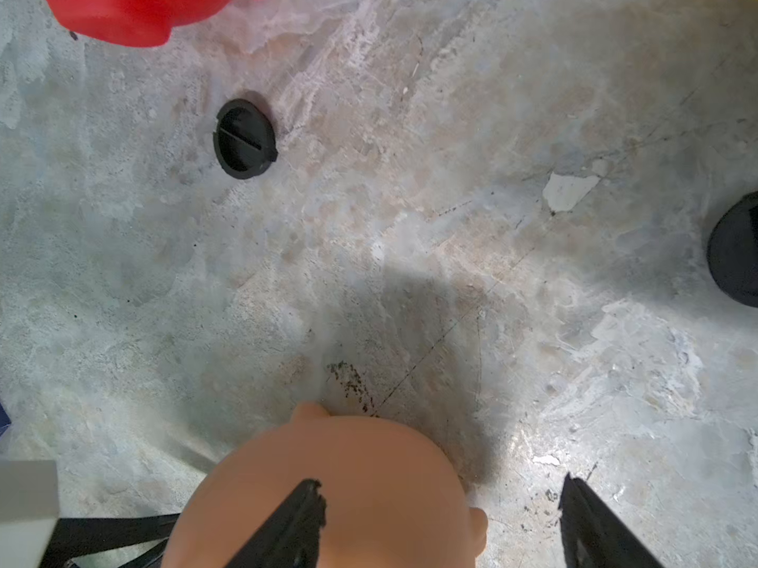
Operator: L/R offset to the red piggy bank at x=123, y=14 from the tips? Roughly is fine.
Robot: 4 inches to the left
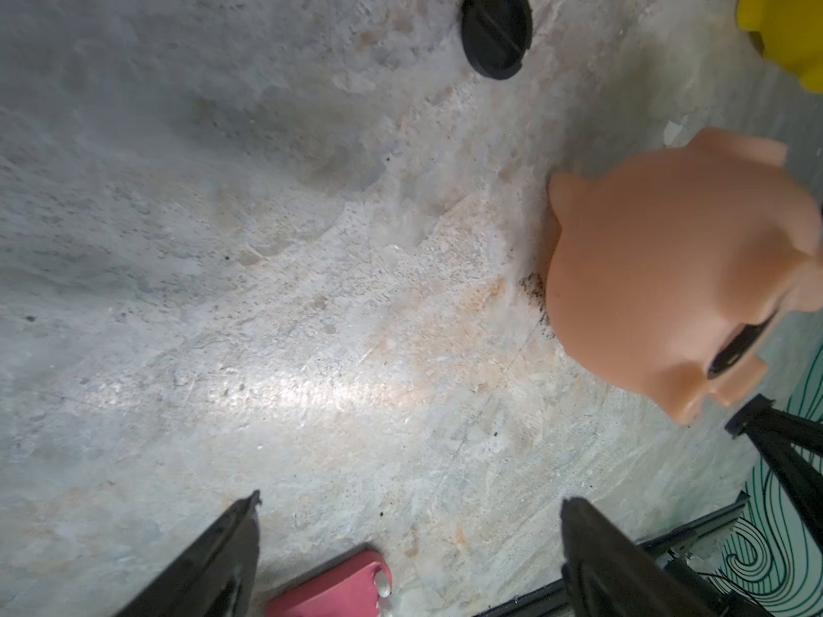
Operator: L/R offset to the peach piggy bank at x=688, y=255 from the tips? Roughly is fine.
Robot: 4 inches to the right
